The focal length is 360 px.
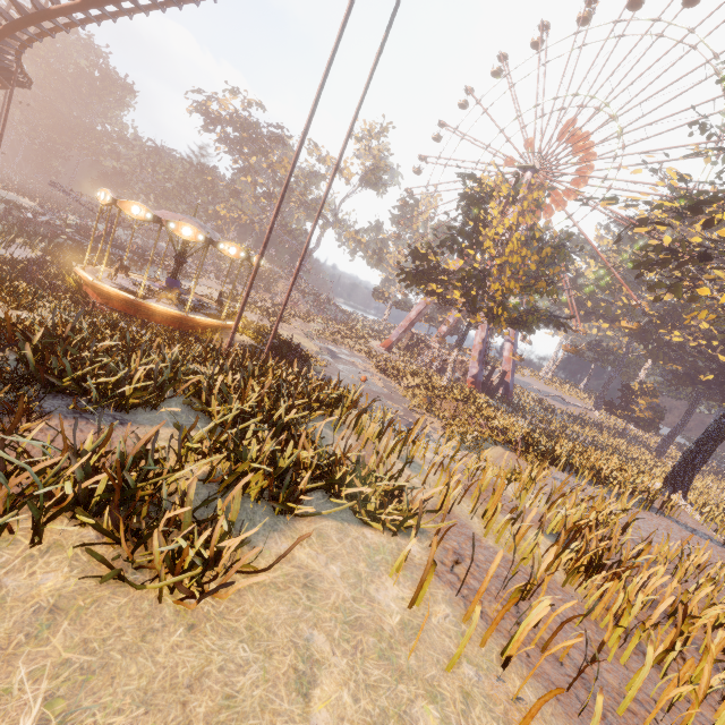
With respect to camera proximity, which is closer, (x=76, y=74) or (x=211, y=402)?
(x=211, y=402)

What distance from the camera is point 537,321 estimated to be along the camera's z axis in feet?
89.3

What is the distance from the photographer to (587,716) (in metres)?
4.77

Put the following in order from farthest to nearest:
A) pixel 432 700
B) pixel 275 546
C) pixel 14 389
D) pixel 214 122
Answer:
pixel 214 122 > pixel 14 389 > pixel 275 546 > pixel 432 700

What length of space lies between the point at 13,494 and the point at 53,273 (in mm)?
21762

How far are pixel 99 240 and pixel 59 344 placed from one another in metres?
30.5

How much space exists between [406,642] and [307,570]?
61.5 inches

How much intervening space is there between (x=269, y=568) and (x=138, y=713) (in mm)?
1833

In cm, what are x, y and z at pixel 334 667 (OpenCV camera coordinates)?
(-30, 334, 397)

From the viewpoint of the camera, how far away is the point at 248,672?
11.7 ft

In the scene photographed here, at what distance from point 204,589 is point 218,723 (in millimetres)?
1285

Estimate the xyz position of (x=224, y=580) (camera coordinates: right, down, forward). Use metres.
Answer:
(-1.48, 2.34, 3.90)

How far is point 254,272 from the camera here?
11.8 metres

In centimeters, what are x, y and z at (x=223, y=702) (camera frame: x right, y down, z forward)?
(-125, 306, 326)

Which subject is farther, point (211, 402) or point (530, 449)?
point (530, 449)

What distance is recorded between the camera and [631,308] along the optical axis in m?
52.7

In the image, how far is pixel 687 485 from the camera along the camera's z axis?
72.1ft

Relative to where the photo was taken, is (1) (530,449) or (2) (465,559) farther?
(1) (530,449)

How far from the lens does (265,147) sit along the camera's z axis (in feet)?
180

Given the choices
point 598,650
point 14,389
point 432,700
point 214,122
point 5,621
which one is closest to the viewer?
point 5,621

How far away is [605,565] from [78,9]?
1100 inches

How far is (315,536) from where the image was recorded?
5.88 meters

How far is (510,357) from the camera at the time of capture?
41875mm
